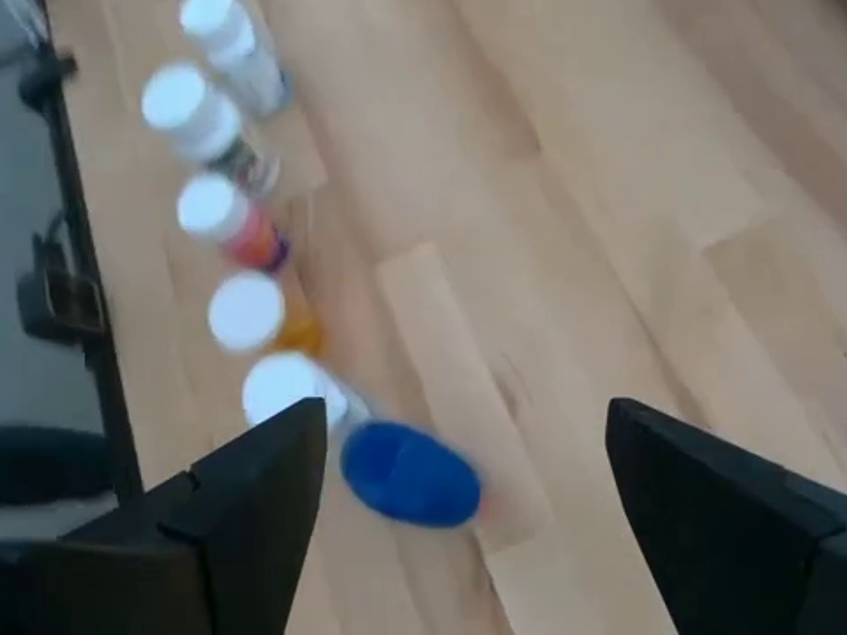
Question: Under the rule 'ignore the blue bottle at 410,477 unless it is the nearer of it and the white bottle at 233,52 to the lens', is the blue bottle at 410,477 ignored?
Answer: no

Question: Relative to the white bottle at 233,52, which way, left or right in the camera view, is the gripper's sideways misalignment?
Answer: right

Question: Which word wrongly describes where the blue bottle at 410,477 is relative to the white bottle at 233,52, right or left?
Answer: left

